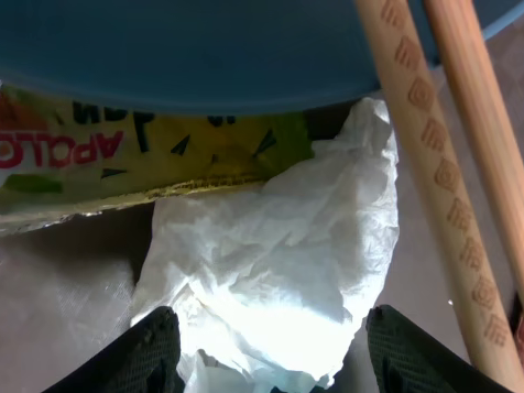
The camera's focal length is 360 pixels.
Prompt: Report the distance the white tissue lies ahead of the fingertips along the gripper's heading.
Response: About 0.007 m, forward only.

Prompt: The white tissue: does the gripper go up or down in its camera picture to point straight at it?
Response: Up, in its own frame.

